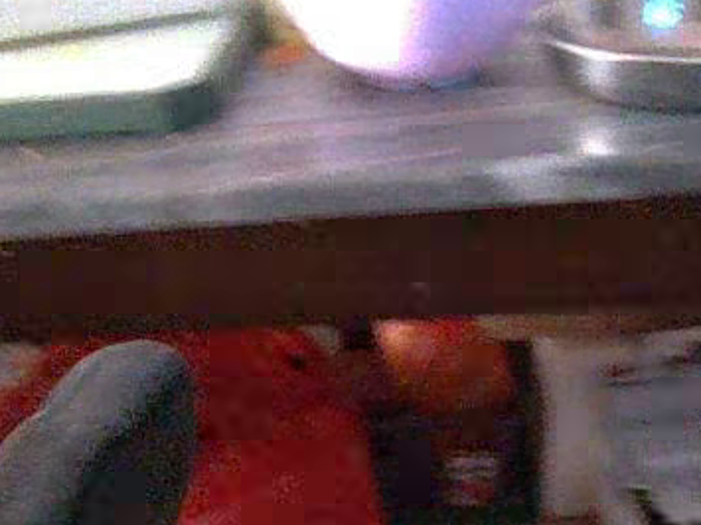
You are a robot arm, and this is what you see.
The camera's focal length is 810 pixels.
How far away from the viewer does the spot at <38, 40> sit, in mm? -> 479 millimeters
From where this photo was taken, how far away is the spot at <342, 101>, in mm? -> 409 millimeters
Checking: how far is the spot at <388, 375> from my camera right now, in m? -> 0.947 meters
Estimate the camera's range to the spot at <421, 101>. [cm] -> 39.5 centimeters
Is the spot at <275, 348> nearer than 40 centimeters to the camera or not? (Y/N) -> N
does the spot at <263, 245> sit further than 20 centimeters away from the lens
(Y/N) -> Y
